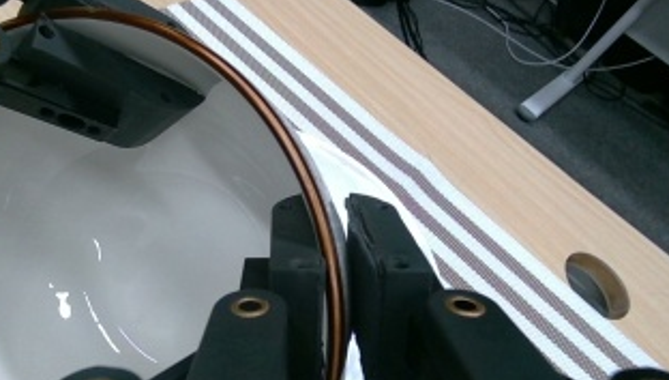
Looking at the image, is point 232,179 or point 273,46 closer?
point 232,179

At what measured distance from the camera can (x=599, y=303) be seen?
32.7cm

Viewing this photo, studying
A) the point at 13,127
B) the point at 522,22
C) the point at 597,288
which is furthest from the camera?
the point at 522,22

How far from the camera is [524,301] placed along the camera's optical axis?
0.30 metres

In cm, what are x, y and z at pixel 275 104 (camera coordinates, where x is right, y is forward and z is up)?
(-4.2, 32.6, 6.0)

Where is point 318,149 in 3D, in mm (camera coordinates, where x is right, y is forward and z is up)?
(-11, 291, 25)

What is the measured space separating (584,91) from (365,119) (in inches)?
71.19

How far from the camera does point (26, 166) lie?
0.401 ft

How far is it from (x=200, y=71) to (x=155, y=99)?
0.01 meters

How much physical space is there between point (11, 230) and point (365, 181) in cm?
19.6

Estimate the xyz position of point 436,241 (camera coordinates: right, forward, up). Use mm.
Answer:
(64, 306, -33)

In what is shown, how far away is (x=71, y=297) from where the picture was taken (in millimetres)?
134

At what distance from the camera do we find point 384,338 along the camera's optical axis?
0.237ft

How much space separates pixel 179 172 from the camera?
0.13 meters

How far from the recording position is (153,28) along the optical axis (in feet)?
0.33

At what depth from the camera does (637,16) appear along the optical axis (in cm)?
158.5

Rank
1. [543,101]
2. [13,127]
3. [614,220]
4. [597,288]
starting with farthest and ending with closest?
1. [543,101]
2. [614,220]
3. [597,288]
4. [13,127]

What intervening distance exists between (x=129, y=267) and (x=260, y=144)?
0.07m

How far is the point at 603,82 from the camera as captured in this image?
6.296 ft

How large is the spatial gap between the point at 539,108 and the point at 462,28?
43.8 cm

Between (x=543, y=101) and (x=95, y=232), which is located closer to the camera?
(x=95, y=232)

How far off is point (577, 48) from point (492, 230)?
1.80 m

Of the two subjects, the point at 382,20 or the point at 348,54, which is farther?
the point at 382,20
